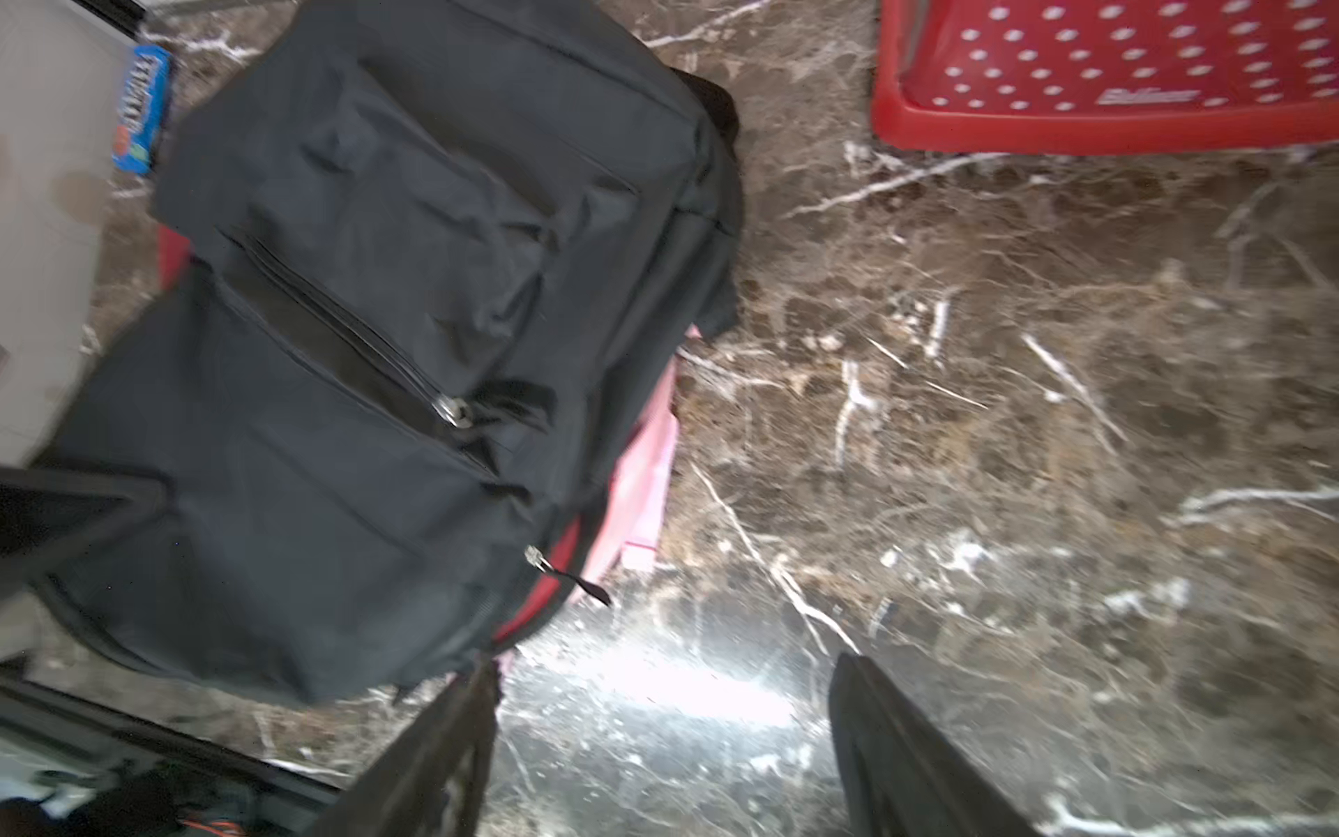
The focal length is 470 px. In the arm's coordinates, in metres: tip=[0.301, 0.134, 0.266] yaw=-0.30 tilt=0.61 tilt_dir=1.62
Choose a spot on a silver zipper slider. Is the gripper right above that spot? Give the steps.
Silver zipper slider: pixel (453, 408)
Where the gripper would land: (749, 531)
Offset right in the image ≈ -0.158 m
Offset up in the image ≈ 0.072 m
Image right, in the arm's axes = (cos(yaw), sin(yaw)) = (cos(-0.30), sin(-0.30)) = (0.955, -0.296)
Image up, in the arm's axes = (-sin(yaw), cos(yaw)) = (0.296, 0.955)
Move = offset right × image right + offset up × image up = -0.158 × (0.955, -0.296) + 0.072 × (0.296, 0.955) = (-0.130, 0.116) m
Target = tip + move = (0.301, 0.134) + (-0.130, 0.116) = (0.171, 0.250) m
Distance to move = √((-0.130)² + 0.116²) = 0.174 m
Lined up (within 0.02 m)? 0.174 ≥ 0.02, so no
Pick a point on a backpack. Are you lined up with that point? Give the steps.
Backpack: pixel (448, 193)
Where the gripper would land: (749, 531)
Offset right in the image ≈ -0.163 m
Offset up in the image ≈ 0.189 m
Image right, in the arm's axes = (cos(yaw), sin(yaw)) = (cos(-0.30), sin(-0.30)) = (0.955, -0.296)
Image up, in the arm's axes = (-sin(yaw), cos(yaw)) = (0.296, 0.955)
Move = offset right × image right + offset up × image up = -0.163 × (0.955, -0.296) + 0.189 × (0.296, 0.955) = (-0.100, 0.229) m
Target = tip + move = (0.301, 0.134) + (-0.100, 0.229) = (0.201, 0.363) m
Distance to move = √((-0.100)² + 0.229²) = 0.250 m
Lined up (within 0.02 m)? 0.250 ≥ 0.02, so no
